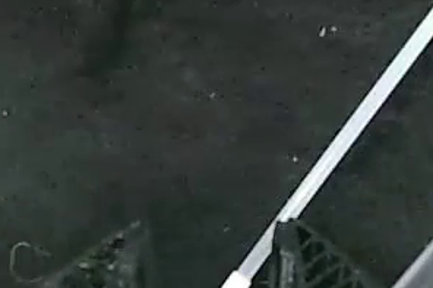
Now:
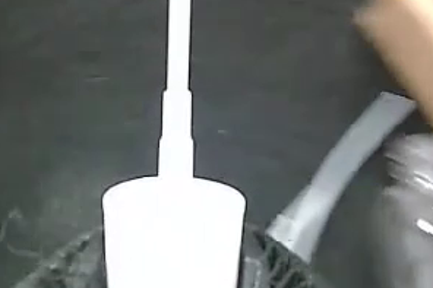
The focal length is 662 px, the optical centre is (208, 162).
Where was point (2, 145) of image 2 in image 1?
[187, 138]
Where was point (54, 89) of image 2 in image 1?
[295, 50]
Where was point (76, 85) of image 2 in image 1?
[337, 46]
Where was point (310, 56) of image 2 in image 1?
out of view
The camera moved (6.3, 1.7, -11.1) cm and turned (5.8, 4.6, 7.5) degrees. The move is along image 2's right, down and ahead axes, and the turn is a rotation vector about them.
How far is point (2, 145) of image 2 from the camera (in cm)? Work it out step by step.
Match in image 1: (187, 138)
Lens distortion: small
With the camera's turn undone = (187, 138) rotated by (-5.8, -4.6, -7.5) degrees = (135, 211)
Parallax in x = 135 − 2 = 133 px
Pixels from centre = 135 − 208 = -73 px
Depth = (focal length × move right − pixels from centre × move ahead) / parallax = (662 × 6.3 − (-73) × (-11.1)) / 133 = (4170.6 − 810.3) / 133 = 3360.3 / 133 = 25.3 cm
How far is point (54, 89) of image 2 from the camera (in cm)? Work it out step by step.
Match in image 1: (295, 50)
Lens distortion: small
With the camera's turn undone = (295, 50) rotated by (-5.8, -4.6, -7.5) degrees = (230, 112)
Parallax in x = 230 − 54 = 176 px
Pixels from centre = 230 − 208 = 22 px
Depth = (focal length × move right − pixels from centre × move ahead) / parallax = (662 × 6.3 − 22 × (-11.1)) / 176 = (4170.6 − (-244.2)) / 176 = 4414.8 / 176 = 25.1 cm
